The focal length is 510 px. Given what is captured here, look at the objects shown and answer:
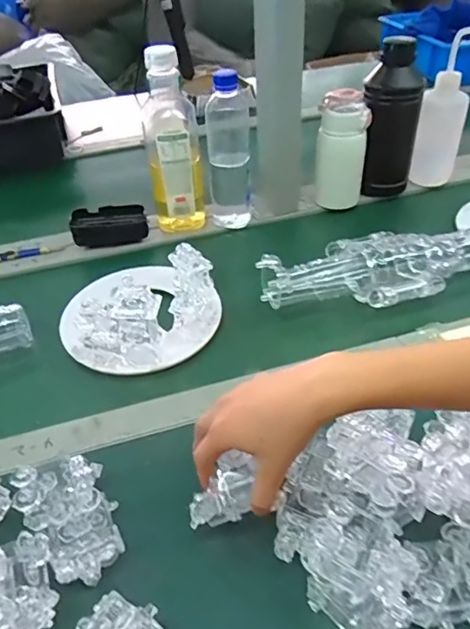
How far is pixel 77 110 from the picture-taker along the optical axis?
52.31 inches

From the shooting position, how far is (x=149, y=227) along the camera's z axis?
0.786 meters

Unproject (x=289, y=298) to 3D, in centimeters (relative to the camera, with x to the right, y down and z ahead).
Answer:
(6.5, -1.8, 60.7)

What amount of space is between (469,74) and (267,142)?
2.573 ft

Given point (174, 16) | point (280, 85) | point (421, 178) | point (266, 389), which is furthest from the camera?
point (174, 16)

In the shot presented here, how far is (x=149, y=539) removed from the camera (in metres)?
0.415

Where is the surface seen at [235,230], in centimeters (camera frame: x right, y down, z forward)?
(0.1, -12.9, 78.7)

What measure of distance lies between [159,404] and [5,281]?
346 mm

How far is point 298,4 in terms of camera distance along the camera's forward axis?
0.632 meters

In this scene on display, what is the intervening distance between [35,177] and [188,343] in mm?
604

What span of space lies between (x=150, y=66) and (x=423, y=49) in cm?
89.9

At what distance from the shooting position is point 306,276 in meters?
0.615

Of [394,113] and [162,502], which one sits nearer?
[162,502]

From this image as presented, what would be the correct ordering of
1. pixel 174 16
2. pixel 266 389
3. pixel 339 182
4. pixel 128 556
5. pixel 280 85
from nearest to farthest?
pixel 266 389
pixel 128 556
pixel 280 85
pixel 339 182
pixel 174 16

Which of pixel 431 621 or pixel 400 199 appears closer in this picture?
pixel 431 621

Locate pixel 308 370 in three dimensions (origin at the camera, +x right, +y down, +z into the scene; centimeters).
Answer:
(4.9, 3.7, 34.2)

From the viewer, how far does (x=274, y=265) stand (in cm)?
59.1

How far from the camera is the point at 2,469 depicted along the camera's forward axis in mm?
468

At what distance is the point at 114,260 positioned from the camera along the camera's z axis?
0.741 m

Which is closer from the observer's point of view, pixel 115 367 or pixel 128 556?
pixel 128 556

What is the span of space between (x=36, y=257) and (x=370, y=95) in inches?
21.27

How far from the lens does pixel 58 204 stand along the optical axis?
102.1 centimetres

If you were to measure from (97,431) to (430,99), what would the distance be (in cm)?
69.5
